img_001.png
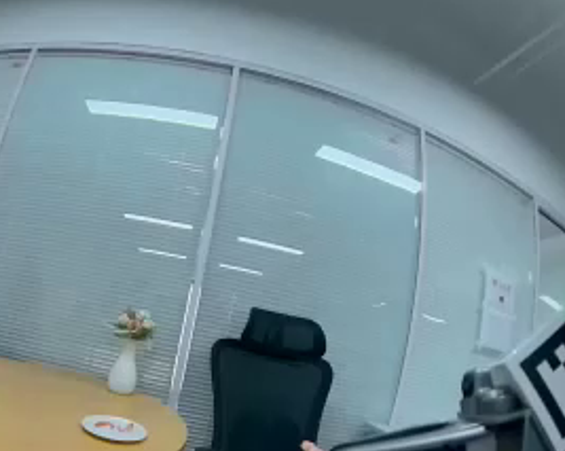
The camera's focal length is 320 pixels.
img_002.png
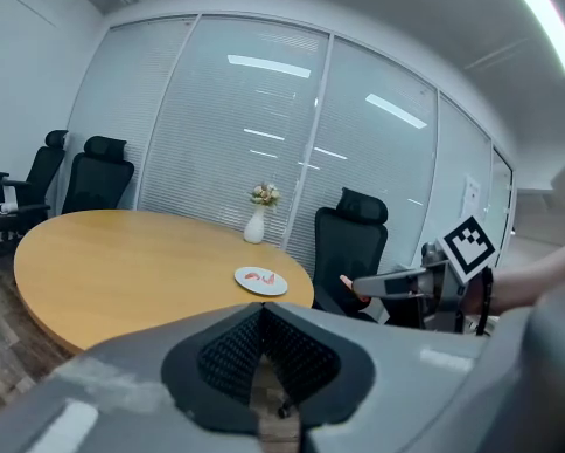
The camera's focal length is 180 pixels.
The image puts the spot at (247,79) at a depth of 929 millimetres.
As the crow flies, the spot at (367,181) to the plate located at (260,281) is 1027 millimetres.
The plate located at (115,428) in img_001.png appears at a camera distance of 532 millimetres.
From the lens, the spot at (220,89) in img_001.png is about 1643 millimetres away.
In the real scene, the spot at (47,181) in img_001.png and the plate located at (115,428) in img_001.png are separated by 1200 millimetres, point to point.
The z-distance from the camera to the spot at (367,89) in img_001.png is 1979 millimetres.
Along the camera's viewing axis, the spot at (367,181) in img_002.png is 1148 millimetres out.
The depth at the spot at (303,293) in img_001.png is 1466 millimetres.
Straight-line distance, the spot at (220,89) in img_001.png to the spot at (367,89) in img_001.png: 846 millimetres.
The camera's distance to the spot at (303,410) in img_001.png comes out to 1136 millimetres.
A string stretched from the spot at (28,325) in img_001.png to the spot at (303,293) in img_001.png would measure 1241 millimetres.
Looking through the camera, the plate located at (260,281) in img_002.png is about 492 millimetres away.
